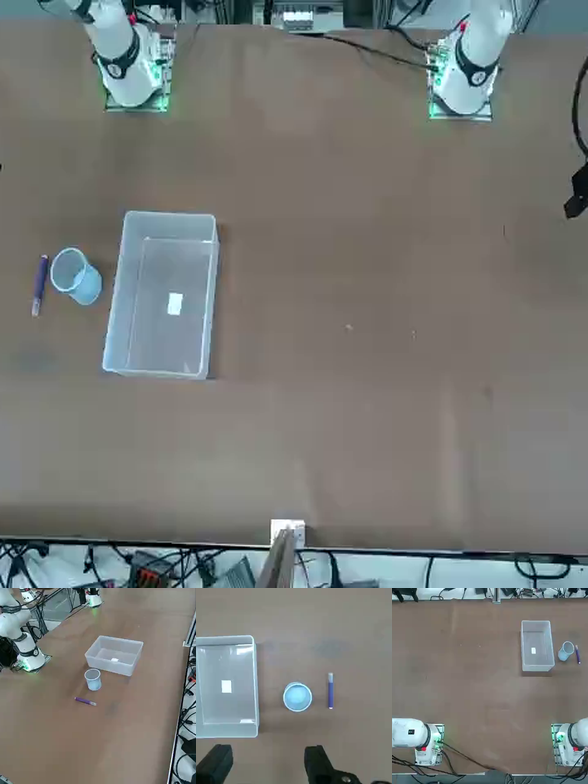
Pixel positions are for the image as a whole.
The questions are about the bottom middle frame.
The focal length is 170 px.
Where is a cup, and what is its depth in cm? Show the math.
Location: (297, 697)
Edge pixels: (293, 711), (302, 684)
Apparent size = sqrt((302 - 293)^2 + (711 - 684)^2) = 28 px
Real size ≈ 9.6 cm
Distance from the camera = focal length * real size / apparent size = 170 * 9.6 / 28 = 58.3 cm
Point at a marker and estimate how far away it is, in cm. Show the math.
Location: (331, 690)
Edge pixels: (330, 672), (331, 708)
Apparent size = sqrt((331 - 330)^2 + (708 - 672)^2) = 36 px
Real size ≈ 13.2 cm
Distance from the camera = focal length * real size / apparent size = 170 * 13.2 / 36 = 62.3 cm
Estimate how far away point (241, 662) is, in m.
0.615
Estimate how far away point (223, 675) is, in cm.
62.3
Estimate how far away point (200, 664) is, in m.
0.618
